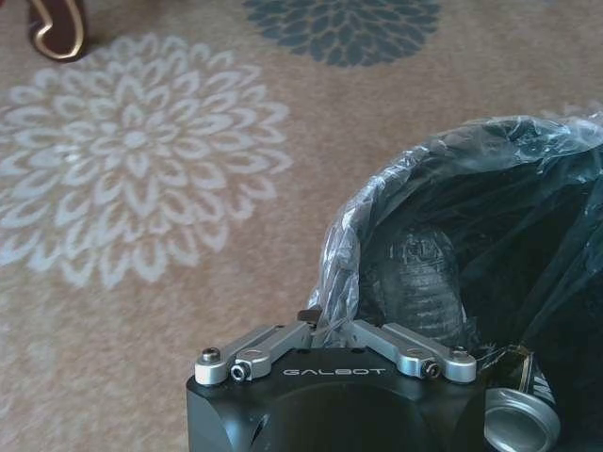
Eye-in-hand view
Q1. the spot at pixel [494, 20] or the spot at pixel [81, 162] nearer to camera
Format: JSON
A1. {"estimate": "spot at pixel [81, 162]"}

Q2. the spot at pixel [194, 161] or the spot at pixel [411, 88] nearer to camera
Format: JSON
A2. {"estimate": "spot at pixel [194, 161]"}

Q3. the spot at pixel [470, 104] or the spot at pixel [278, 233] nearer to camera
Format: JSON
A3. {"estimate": "spot at pixel [278, 233]"}

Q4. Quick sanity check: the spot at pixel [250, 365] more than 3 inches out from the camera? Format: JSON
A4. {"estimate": true}

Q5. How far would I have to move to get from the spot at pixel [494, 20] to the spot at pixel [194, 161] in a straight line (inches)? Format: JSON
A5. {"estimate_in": 24.6}

